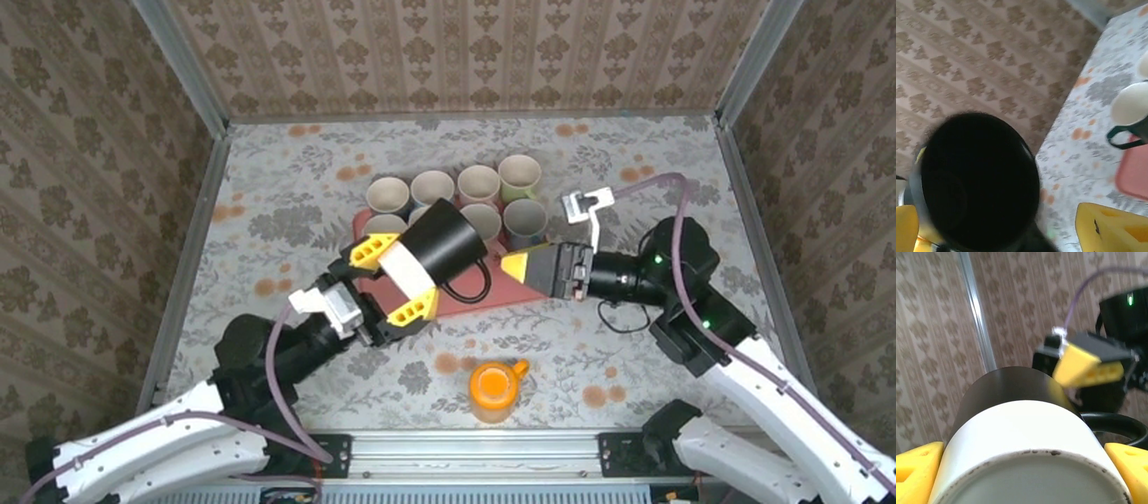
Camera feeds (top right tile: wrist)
(1) Confirm or deny: the mug @ (975, 186) is wider than 3 cm. Yes or no?
Solution: yes
(2) Find the distance between the mug @ (975, 186) and the camera. Use a full sentence.
Solution: The mug @ (975, 186) sits 17.9 cm from the camera.
